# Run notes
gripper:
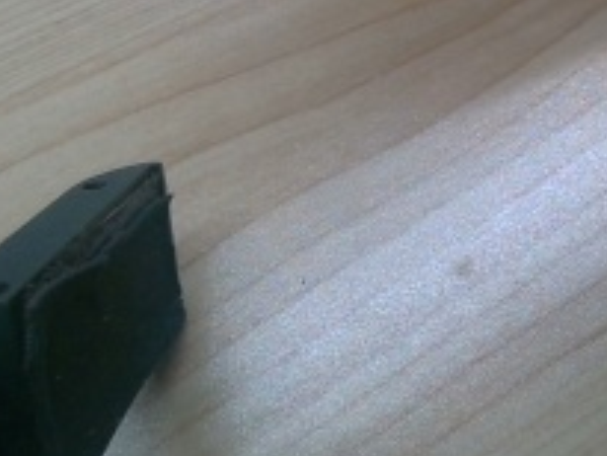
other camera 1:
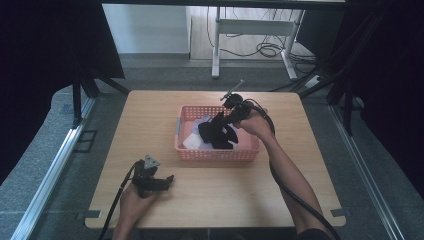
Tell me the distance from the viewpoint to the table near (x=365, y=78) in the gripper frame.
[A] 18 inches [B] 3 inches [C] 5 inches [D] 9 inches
C
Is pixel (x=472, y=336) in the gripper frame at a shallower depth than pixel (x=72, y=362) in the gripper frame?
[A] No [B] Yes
A
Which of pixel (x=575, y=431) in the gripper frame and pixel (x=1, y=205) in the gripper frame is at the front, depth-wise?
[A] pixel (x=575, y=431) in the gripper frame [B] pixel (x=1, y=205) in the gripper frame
A
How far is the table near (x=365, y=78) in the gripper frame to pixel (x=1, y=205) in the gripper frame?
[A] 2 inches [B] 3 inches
B
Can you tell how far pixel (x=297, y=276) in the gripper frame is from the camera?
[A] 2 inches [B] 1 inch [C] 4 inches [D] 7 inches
C
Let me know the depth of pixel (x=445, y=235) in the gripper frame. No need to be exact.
4 inches
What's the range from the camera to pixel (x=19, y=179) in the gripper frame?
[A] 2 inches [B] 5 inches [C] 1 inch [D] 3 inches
B
